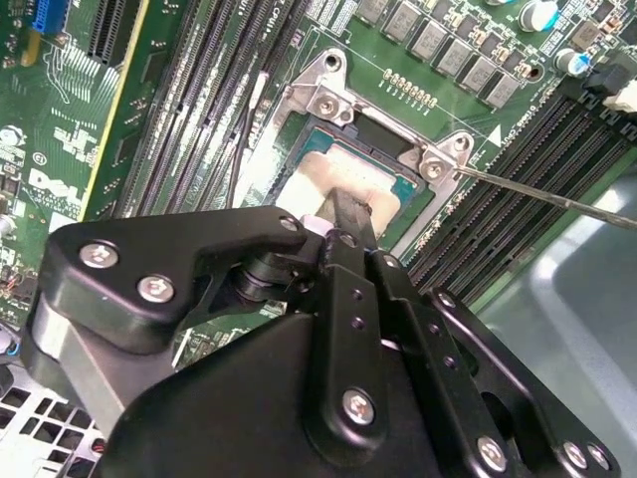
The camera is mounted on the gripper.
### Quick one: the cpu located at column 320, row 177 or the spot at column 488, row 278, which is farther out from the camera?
It would be the spot at column 488, row 278.

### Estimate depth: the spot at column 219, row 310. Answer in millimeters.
104 mm or so.

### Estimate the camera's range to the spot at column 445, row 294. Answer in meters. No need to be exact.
0.13 m from the camera.

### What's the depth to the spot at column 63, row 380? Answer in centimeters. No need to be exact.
That's 8 cm.

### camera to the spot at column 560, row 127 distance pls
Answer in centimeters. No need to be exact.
Approximately 15 cm.

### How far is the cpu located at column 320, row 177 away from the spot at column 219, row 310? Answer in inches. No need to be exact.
I get 3 in.

